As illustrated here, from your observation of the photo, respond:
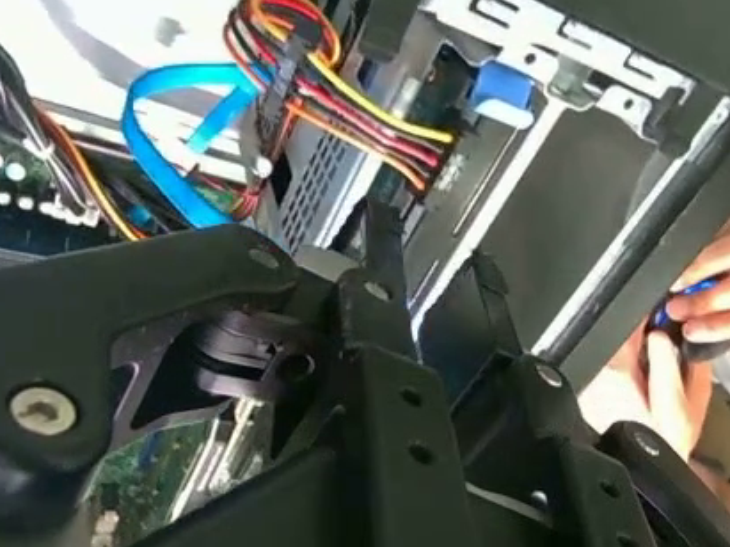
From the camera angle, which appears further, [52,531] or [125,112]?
[125,112]

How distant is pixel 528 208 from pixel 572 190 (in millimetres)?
27

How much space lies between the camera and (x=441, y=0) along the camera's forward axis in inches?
6.08

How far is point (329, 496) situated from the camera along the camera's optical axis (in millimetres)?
77

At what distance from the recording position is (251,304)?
4.16 inches

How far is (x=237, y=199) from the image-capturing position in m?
0.294

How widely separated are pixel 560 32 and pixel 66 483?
0.481 feet

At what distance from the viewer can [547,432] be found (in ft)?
0.354

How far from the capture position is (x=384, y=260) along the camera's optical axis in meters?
0.131

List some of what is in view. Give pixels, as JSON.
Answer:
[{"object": "flat bright blue data cable", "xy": [141, 137]}]

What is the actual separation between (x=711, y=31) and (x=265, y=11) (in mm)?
112

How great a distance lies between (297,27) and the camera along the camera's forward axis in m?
0.175

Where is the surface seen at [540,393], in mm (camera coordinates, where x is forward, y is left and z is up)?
(118, -30, -20)

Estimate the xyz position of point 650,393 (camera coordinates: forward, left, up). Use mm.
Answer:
(474, -195, -82)

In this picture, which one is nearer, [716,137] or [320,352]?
[320,352]

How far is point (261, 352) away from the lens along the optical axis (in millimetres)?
112

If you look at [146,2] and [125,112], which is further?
[146,2]

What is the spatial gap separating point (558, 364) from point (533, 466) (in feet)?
0.462
